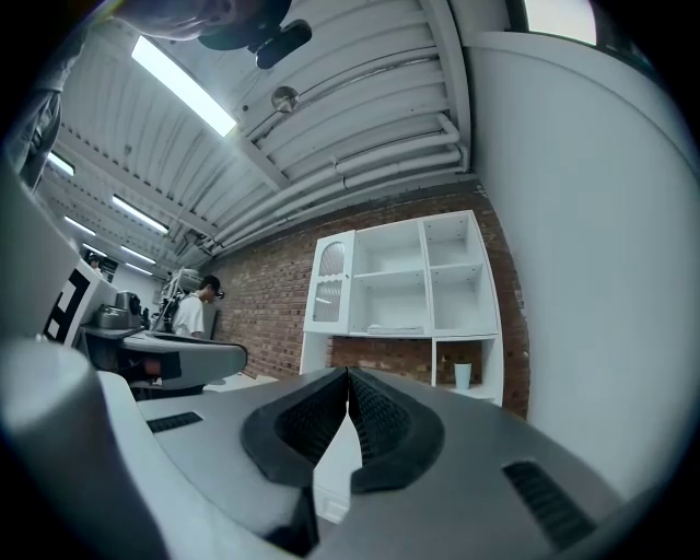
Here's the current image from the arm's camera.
**Let me check the distance from the spot at pixel (341, 152) to the spot at pixel (277, 302). Report lengths in meters.**
1.68 m.

**the depth at the spot at pixel (341, 152)? Report lengths in meters.**
1.41 m.

**Which object lies further away from the lens, the spot at pixel (455, 160) or the spot at pixel (277, 302)?**
The spot at pixel (277, 302).

**Between the spot at pixel (341, 383) and the spot at pixel (295, 246), which is further from where the shot was taken?**
The spot at pixel (295, 246).

**I'd like to know how much farther the spot at pixel (258, 209) is than the spot at pixel (410, 212) from where the camera is. Report lengths in meters.**
0.37 m.

**Distance of the spot at pixel (341, 383) relative to the spot at pixel (258, 209)? Report lengths in meters.**
2.13 m.

